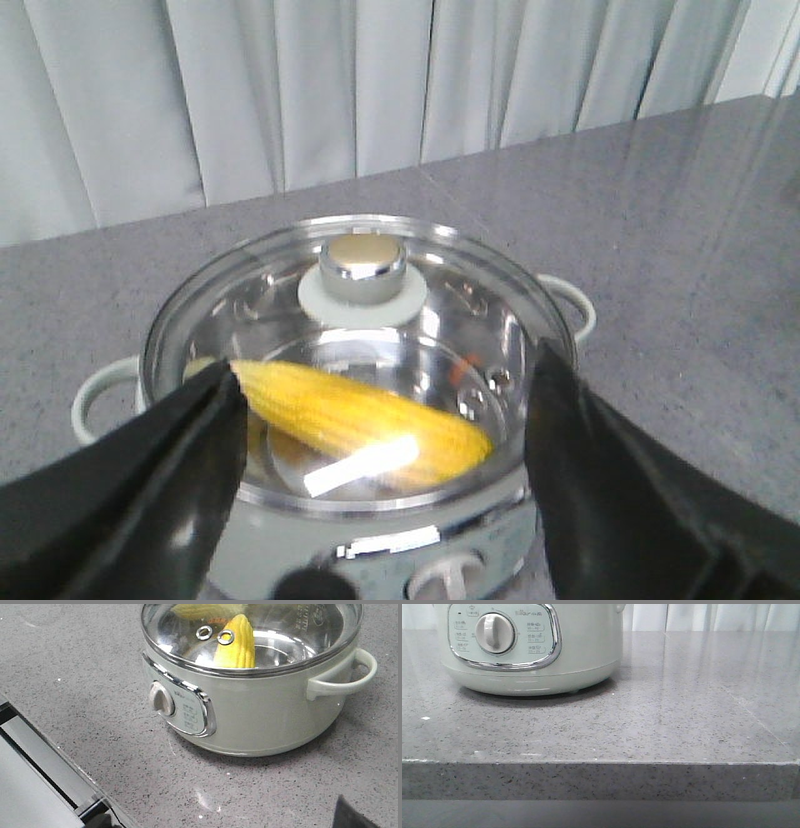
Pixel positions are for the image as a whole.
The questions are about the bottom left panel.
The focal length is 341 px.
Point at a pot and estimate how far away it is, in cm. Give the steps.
Position in the image: (261, 716)
Opposite edges: (146, 670), (377, 670)
Size in pixels = 377 - 146 = 231 px
True size ≈ 23.2 cm
Distance from the camera = focal length * true size / size in pixels = 341 * 23.2 / 231 = 34.2 cm
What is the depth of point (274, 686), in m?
0.313
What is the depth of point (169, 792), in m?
0.393
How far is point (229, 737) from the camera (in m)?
0.366
